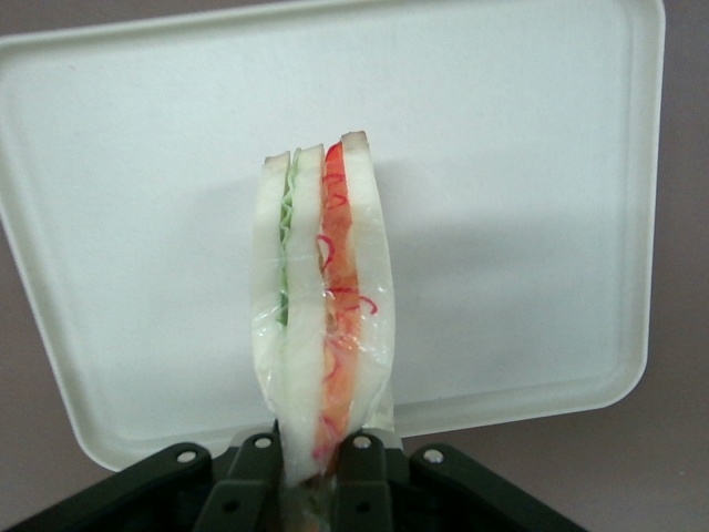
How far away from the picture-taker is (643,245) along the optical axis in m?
0.273

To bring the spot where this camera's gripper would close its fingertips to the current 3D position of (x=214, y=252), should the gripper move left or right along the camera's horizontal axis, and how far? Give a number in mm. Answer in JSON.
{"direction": "left", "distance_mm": 75}

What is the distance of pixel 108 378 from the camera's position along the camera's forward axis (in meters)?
0.281

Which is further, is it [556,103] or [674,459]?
[674,459]

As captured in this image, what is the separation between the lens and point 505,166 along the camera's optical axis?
0.844 feet

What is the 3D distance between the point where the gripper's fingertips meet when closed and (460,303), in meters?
0.142

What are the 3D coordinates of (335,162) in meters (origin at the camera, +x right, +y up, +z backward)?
(-0.009, 0.042, -0.164)

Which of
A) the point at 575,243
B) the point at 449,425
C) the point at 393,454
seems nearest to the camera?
the point at 393,454

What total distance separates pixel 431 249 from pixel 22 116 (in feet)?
0.802

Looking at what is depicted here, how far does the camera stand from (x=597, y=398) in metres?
0.296

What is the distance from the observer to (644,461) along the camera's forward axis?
31.6 cm

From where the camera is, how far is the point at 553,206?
0.265 metres

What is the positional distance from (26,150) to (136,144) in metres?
0.061

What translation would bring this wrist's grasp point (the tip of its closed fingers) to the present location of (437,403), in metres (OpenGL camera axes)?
(0.067, -0.038, -0.132)

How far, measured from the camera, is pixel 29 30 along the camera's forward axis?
0.750 feet

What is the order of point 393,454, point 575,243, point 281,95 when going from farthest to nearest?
point 575,243, point 281,95, point 393,454

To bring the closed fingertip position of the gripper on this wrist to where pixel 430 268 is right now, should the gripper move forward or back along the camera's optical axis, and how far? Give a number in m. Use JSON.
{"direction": "forward", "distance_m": 0.107}

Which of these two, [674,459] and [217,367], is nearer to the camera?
[217,367]

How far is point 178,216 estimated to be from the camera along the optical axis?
0.840 ft

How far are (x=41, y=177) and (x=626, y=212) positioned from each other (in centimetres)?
35.2

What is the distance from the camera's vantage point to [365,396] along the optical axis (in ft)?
0.413

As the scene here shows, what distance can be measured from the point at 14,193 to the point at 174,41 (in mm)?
128

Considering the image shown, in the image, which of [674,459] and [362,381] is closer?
[362,381]

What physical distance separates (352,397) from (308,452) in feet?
0.064

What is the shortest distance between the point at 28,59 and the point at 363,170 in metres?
0.207

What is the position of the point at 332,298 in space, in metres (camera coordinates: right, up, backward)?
(-0.008, -0.009, -0.136)

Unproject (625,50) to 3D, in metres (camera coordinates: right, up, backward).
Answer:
(0.153, 0.126, -0.244)
